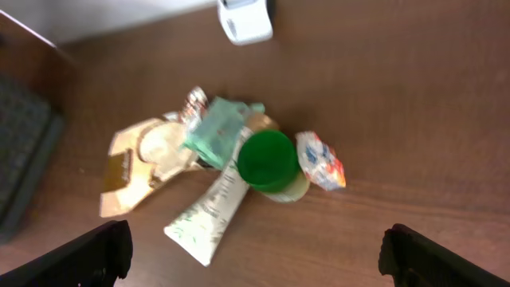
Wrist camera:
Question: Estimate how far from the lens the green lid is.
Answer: 0.273 m

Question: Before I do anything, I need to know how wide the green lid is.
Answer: 0.064 m

